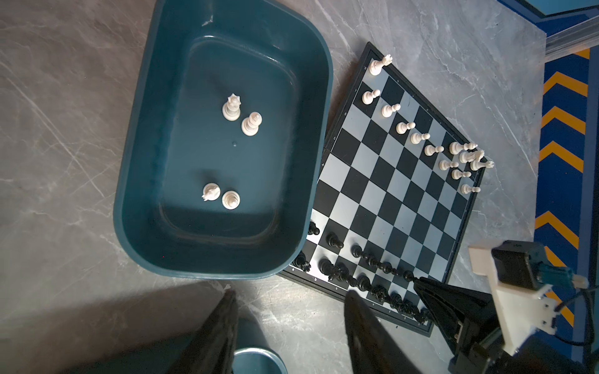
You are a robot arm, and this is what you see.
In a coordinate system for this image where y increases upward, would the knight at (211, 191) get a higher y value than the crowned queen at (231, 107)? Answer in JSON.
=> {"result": "no"}
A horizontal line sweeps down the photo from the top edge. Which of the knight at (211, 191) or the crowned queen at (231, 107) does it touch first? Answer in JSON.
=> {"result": "the crowned queen"}
